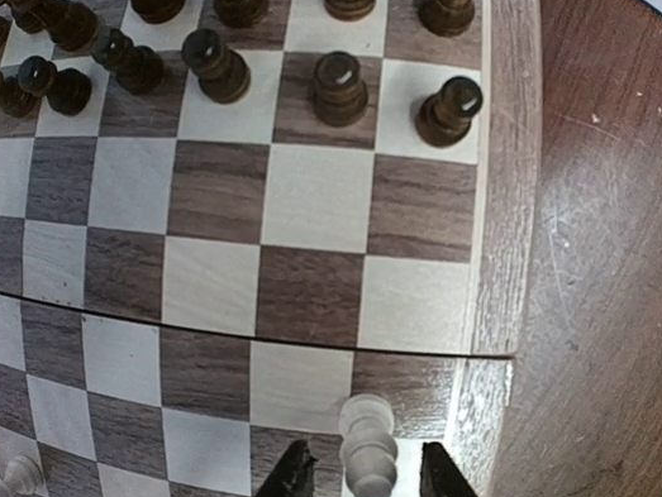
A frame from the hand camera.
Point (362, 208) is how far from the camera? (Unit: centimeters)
12.1 cm
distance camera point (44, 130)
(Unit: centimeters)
12.7 cm
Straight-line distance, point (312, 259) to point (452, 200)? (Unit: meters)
0.044 m
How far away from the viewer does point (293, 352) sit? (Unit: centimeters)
12.4 cm
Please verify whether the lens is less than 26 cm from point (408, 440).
yes
